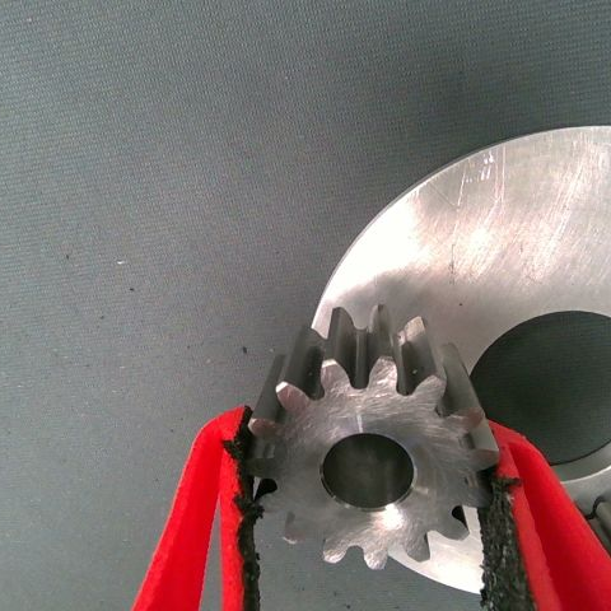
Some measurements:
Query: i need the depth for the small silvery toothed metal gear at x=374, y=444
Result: 8.3 centimeters
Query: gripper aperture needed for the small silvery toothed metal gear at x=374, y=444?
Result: 3.6 centimeters
